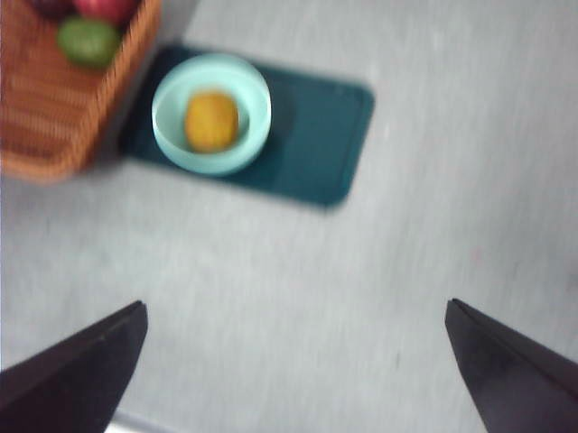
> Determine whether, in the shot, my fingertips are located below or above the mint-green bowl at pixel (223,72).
Below.
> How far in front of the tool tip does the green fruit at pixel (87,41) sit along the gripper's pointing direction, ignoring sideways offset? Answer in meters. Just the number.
0.376
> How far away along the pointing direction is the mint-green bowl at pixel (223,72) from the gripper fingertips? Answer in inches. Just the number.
14.0
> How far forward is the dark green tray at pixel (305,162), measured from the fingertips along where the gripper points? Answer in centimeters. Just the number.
33.4
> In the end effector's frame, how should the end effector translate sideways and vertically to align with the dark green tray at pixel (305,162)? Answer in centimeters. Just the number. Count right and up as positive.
1.0, -3.6
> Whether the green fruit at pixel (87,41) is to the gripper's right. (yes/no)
No.
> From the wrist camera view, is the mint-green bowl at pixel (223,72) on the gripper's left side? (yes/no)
Yes.
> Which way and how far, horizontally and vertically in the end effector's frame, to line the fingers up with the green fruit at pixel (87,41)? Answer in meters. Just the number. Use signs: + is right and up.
-0.226, 0.088
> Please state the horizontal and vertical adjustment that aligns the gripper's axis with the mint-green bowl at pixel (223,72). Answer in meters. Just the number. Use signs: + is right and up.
-0.078, 0.057
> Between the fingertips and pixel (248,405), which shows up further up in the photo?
The fingertips.
